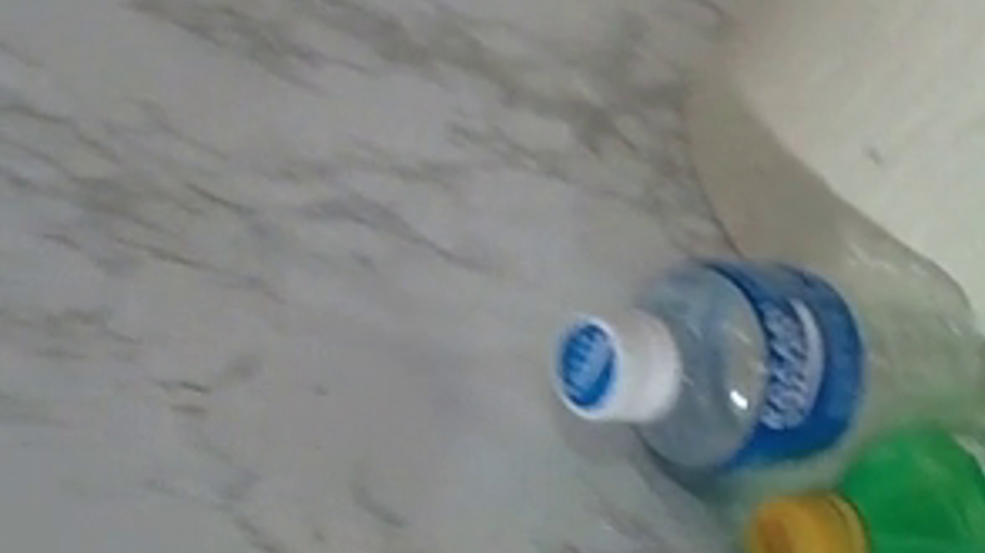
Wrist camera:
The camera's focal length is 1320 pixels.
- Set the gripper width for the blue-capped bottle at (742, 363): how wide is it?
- 6.0 centimeters
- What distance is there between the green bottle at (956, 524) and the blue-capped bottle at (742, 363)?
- 7.9 centimeters
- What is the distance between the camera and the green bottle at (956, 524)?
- 38.0 centimeters
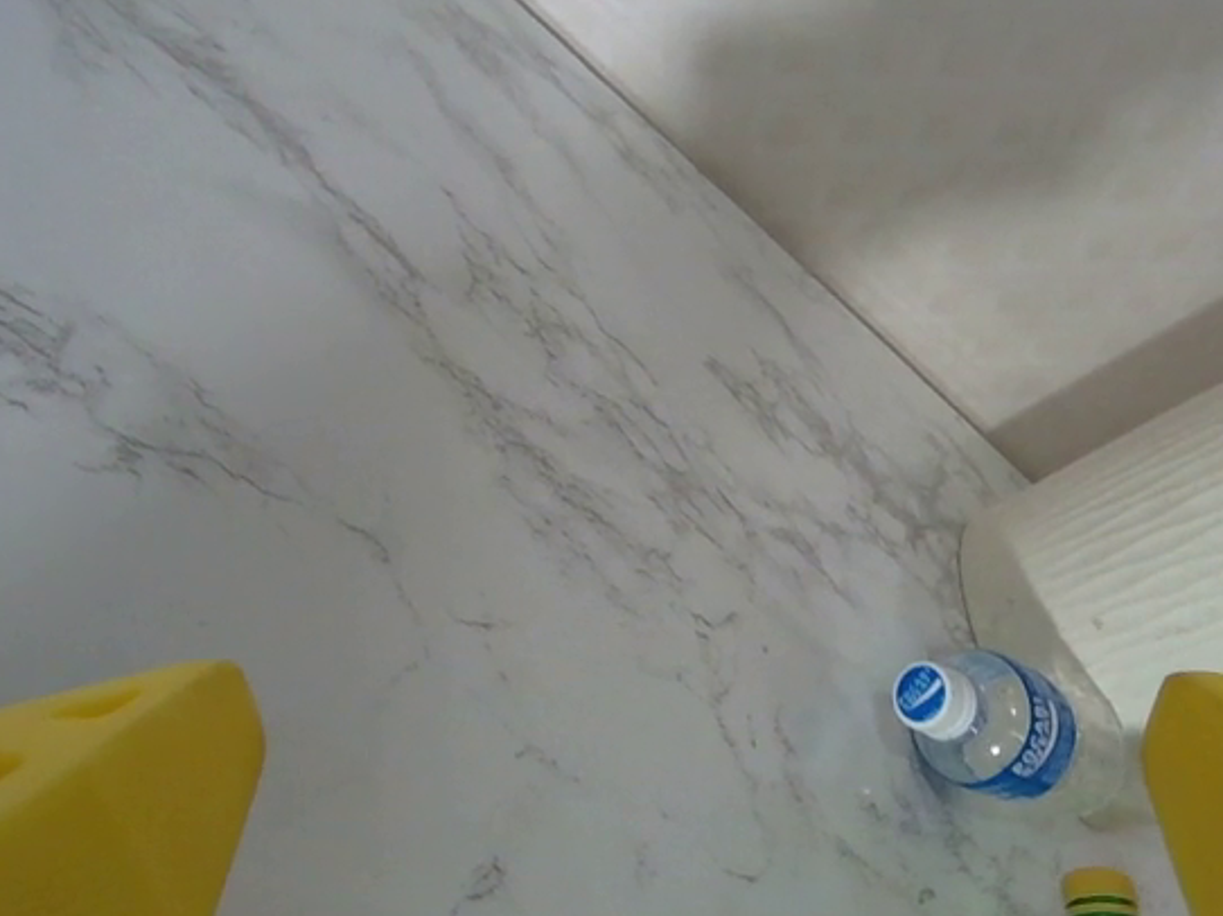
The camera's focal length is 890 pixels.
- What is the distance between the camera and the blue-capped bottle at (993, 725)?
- 38.8 centimeters
